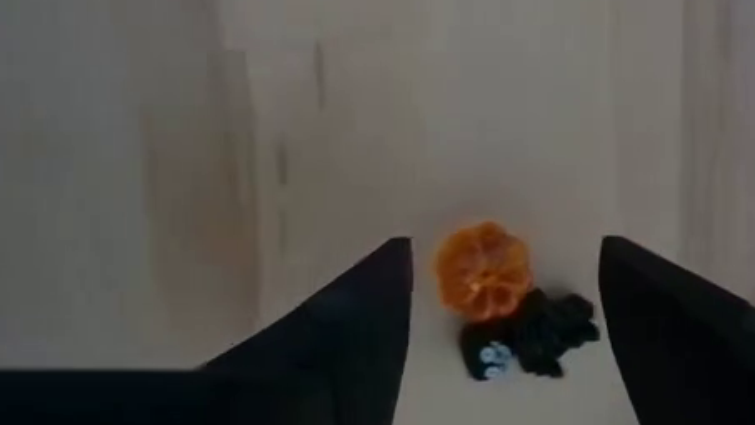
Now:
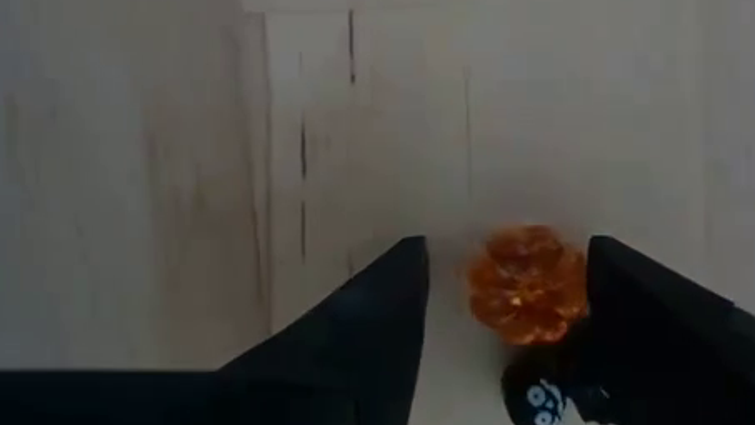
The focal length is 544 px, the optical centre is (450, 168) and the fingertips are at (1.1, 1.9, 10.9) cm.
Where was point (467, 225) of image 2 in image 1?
[426, 222]
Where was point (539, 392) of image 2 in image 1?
[490, 351]
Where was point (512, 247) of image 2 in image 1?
[467, 240]
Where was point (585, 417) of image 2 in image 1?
[526, 369]
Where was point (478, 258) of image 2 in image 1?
[436, 248]
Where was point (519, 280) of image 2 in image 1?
[476, 267]
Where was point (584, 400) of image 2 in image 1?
[525, 355]
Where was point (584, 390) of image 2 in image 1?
[525, 347]
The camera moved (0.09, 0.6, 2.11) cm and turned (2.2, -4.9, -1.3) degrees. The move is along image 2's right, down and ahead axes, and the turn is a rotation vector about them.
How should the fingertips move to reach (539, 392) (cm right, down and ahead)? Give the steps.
In image 1: (490, 351)
Lens distortion: small, but the parallax is too slight for a reliable depth
Estimated depth: about 10.4 cm
Right of the camera = (x - centre x) * depth / focal length = (539 - 450) * 10.4 / 544 = 1.7 cm
Down from the camera = (y - centre y) * depth / focal length = (392 - 168) * 10.4 / 544 = 4.3 cm
Offset = (right, down, depth) - fingertips = (1.7, 4.3, 10.4) - (1.1, 1.9, 10.9) = (0.6, 2.4, -0.5) cm
Would closing now pinch that exact spot? no
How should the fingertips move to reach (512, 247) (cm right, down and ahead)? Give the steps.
In image 1: (467, 240)
Lens distortion: small, but the parallax is too slight for a reliable depth
Estimated depth: about 10.5 cm
Right of the camera = (x - centre x) * depth / focal length = (512 - 450) * 10.5 / 544 = 1.2 cm
Down from the camera = (y - centre y) * depth / focal length = (247 - 168) * 10.5 / 544 = 1.5 cm
Offset = (right, down, depth) - fingertips = (1.2, 1.5, 10.5) - (1.1, 1.9, 10.9) = (0.1, -0.4, -0.4) cm
Would closing now pinch that exact spot? yes
